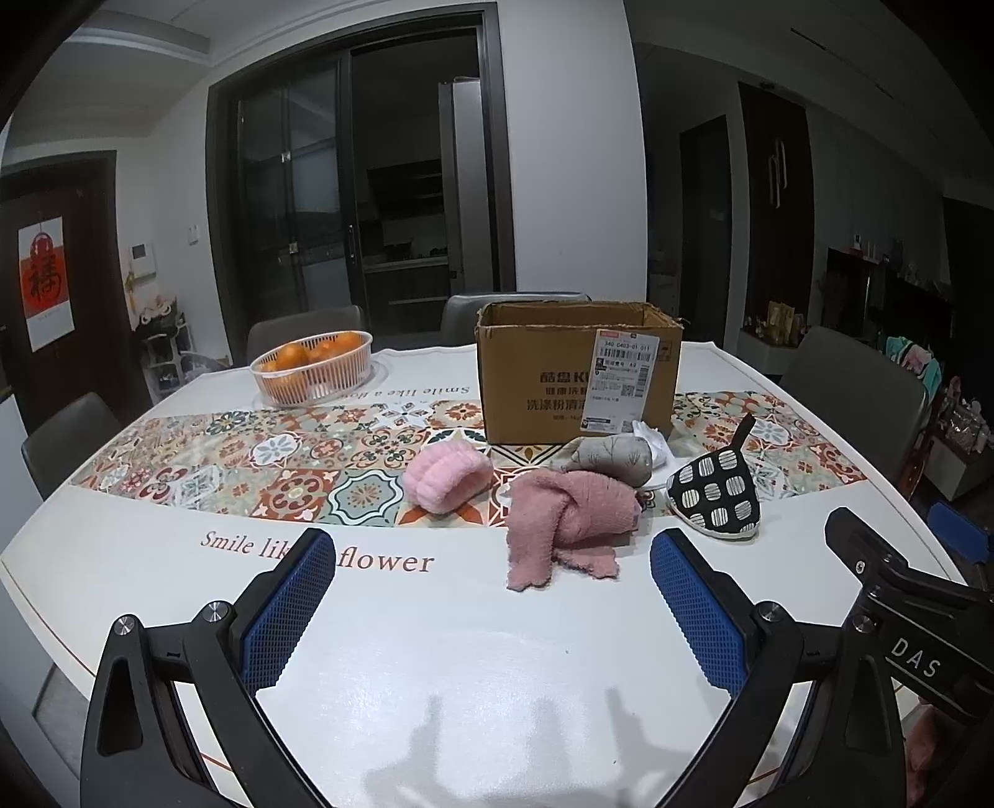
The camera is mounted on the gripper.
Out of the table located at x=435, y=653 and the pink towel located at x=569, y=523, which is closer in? The table.
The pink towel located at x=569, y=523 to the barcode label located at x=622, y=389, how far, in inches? ~7.3 inches.
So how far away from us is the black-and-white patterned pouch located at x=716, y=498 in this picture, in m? ~0.297 metres.
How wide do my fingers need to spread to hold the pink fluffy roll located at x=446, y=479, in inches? ~3.4 inches.
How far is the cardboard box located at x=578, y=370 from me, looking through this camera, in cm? ~40.9 centimetres.
